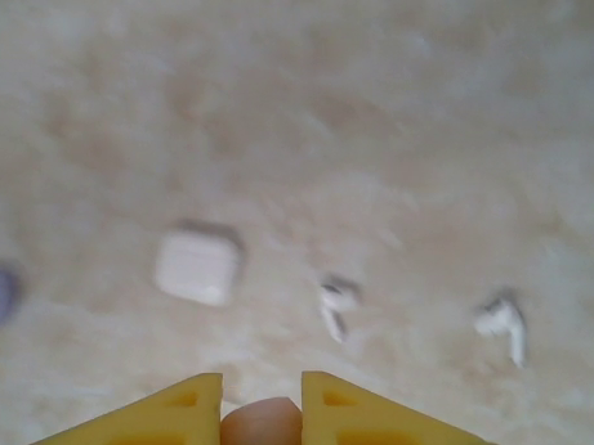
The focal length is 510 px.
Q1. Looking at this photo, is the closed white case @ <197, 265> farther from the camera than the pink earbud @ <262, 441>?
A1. yes

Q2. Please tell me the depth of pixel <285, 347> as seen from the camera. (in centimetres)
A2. 31.5 cm

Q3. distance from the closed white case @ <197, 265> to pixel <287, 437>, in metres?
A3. 0.242 m

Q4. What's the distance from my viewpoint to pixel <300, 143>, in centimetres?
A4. 34.6 cm

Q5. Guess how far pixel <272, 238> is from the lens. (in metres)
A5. 0.336 m

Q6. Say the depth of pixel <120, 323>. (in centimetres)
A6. 36.1 cm

